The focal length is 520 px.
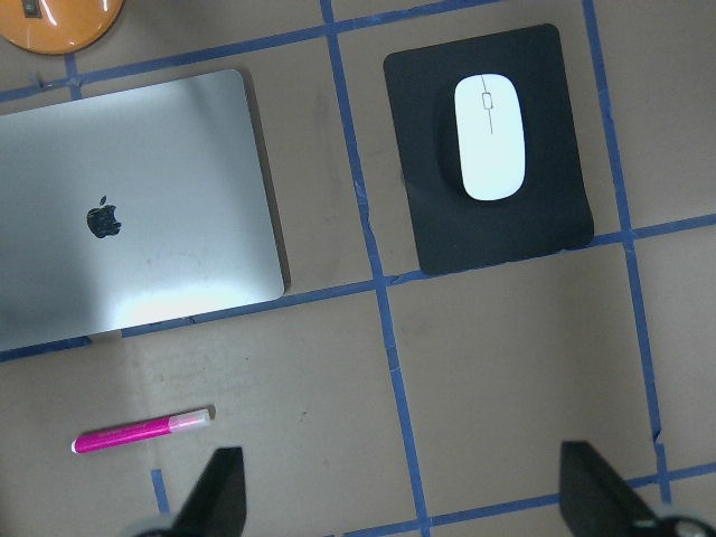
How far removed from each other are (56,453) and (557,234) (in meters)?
0.52

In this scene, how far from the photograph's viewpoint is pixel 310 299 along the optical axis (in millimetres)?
492

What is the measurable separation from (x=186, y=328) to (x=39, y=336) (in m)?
0.14

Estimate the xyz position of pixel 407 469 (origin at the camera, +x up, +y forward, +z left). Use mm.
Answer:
(-194, 503, -46)

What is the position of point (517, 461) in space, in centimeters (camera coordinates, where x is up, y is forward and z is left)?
(-18.6, 50.2, -15.2)

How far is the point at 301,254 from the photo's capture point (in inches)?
19.25

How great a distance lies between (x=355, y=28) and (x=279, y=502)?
454mm

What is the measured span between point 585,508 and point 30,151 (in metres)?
0.53

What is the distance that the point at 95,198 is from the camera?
1.565 feet

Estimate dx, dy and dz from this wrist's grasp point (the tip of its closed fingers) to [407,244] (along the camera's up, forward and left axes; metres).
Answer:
(0.080, 0.329, -0.033)

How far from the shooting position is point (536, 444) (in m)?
0.50

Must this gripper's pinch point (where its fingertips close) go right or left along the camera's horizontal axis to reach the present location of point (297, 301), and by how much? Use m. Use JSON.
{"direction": "left", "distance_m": 0.072}

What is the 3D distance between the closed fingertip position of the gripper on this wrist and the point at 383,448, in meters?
0.36

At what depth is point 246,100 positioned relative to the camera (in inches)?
18.84

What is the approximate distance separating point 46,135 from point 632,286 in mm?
562

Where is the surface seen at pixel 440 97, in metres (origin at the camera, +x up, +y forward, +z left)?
(0.157, 0.479, -0.074)

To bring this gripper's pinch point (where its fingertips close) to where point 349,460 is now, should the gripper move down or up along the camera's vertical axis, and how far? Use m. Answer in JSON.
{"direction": "down", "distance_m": 0.127}

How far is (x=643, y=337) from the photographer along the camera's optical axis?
495 millimetres

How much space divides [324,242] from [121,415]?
0.844 ft

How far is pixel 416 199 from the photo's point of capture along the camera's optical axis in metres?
0.48

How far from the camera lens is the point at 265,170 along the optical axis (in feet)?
1.59

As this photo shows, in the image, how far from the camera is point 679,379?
1.633 ft
